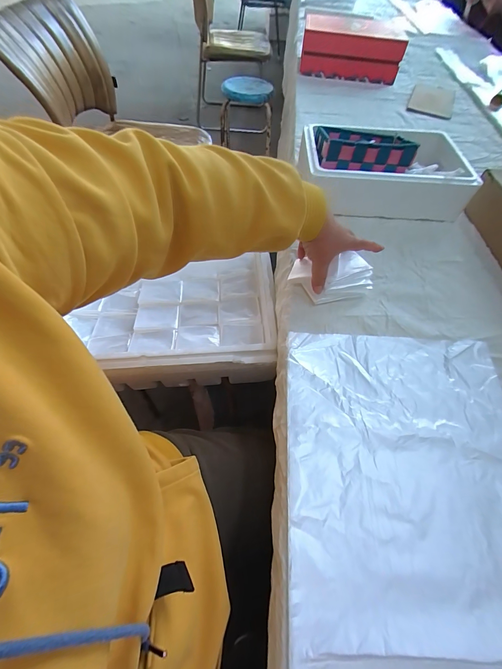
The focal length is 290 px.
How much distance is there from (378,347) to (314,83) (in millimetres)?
993

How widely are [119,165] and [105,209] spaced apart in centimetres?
5.6

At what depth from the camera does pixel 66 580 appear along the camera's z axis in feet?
0.512

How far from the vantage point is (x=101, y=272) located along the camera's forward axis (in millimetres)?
220

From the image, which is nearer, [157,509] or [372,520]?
[157,509]

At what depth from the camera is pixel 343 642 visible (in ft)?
0.871

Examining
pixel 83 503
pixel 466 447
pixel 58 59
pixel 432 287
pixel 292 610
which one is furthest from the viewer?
pixel 58 59

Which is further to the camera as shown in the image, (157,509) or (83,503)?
(157,509)

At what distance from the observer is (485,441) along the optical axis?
1.180ft

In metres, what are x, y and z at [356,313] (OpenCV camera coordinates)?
(0.169, -0.034, 0.459)

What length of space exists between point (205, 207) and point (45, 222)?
14.3cm

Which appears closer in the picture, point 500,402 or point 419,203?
point 500,402

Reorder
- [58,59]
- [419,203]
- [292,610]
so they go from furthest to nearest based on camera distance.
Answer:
[58,59] → [419,203] → [292,610]

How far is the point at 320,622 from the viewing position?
0.272 m

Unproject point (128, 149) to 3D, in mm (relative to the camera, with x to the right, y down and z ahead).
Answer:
(-101, -152, 236)

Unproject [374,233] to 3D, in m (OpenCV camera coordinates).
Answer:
(0.243, -0.199, 0.563)

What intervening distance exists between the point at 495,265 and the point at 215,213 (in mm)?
527

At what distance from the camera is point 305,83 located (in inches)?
37.41

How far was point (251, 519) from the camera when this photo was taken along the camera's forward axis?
76.9 cm

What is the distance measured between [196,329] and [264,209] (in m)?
0.325

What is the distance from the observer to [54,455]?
0.505ft

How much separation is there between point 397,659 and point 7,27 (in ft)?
4.745

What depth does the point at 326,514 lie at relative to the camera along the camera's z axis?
0.318 meters
